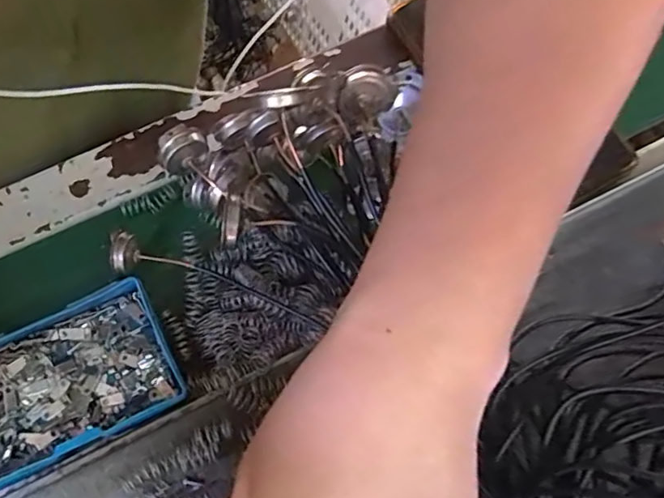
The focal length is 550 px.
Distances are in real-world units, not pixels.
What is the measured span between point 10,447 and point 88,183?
15.3 cm

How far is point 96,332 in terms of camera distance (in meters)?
0.278

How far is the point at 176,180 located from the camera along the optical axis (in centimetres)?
31.4

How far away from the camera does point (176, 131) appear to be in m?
0.260

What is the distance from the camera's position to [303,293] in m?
0.290

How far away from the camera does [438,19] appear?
231 mm

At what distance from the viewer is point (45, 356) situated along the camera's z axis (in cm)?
26.8

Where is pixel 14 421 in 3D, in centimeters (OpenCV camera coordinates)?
(-16.4, 8.9, 25.5)

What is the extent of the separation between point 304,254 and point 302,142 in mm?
61

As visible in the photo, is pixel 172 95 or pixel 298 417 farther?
pixel 172 95

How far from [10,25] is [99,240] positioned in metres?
0.121

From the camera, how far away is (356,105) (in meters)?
0.278

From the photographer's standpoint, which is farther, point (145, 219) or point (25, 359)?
point (145, 219)

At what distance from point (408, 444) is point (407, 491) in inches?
0.64

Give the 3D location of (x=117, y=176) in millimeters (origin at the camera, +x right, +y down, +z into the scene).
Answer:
(-129, -44, 312)

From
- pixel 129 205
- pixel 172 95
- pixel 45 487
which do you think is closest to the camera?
pixel 45 487

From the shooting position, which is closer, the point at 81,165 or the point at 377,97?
the point at 377,97

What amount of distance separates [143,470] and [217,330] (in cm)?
7.8

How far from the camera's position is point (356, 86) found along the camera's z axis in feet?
0.909

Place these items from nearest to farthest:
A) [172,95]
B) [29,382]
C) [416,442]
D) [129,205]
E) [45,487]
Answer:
[416,442], [45,487], [29,382], [129,205], [172,95]

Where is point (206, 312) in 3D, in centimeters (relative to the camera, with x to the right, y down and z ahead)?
(-6.9, 3.5, 29.2)

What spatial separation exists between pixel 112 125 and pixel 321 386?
0.245m

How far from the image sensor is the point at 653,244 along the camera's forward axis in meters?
0.324
